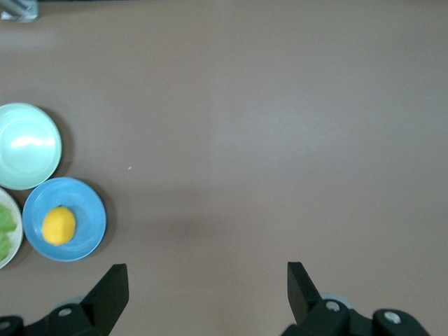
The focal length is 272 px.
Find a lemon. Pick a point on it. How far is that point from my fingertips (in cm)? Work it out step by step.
Where the fingertips would meet: at (207, 267), depth ≈ 16.4 cm
Lemon: at (59, 225), depth ≈ 59.5 cm
Ahead = object depth − fingertip depth = 59.5 − 16.4 = 43.1 cm
Right of the fingertips ≈ -35.7 cm
Down from the fingertips ≈ 6.6 cm
Straight-line distance = √(ahead² + right² + down²) = √(43.1² + (-35.7)² + 6.6²) = 56.4 cm
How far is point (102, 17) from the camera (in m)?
0.62
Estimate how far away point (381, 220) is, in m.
0.62
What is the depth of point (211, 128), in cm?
62.6
